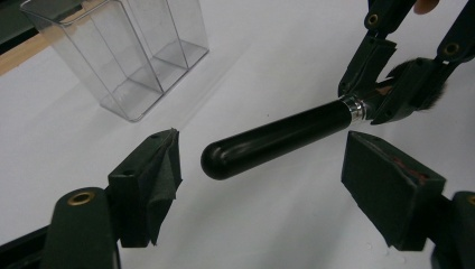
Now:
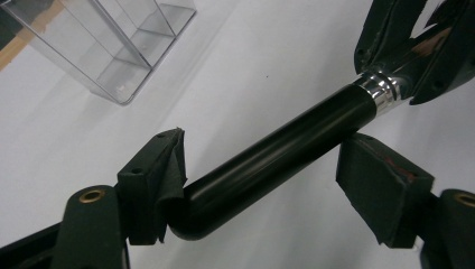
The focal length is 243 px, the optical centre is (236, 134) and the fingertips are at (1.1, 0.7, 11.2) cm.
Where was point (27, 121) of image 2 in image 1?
[29, 123]
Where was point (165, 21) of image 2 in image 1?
[181, 53]
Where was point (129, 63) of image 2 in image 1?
[142, 85]
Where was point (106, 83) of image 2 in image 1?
[120, 98]
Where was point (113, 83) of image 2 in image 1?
[126, 100]
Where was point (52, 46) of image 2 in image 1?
[79, 49]
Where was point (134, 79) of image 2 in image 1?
[146, 100]
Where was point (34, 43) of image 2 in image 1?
[58, 44]
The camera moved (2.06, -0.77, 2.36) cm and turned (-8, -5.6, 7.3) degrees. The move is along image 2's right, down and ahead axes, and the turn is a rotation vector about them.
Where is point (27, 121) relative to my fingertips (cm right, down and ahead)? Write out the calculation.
Match in image 1: (29, 123)
Lens distortion: small
Without the rotation = (29, 123) rotated by (8, 5.6, -7.3) degrees = (64, 114)
Shift in x = 64 - 27 = 37 px
Pixels from centre = 64 - 236 = -172 px
Depth = (focal length * move right - pixels from centre * move ahead) / shift = (243 * 2.06 - (-172) * 2.36) / 37 = (500.58 - (-405.92)) / 37 = 906.5 / 37 = 24.5 cm
Right of the camera: about -21.3 cm
Down from the camera: about -1.3 cm
From the fingertips = (right, down, depth) - fingertips = (-21.3, -1.3, 24.5) - (1.1, 0.7, 11.2) = (-22.4, -2.0, 13.3) cm
Would the fingertips close on that exact spot? no
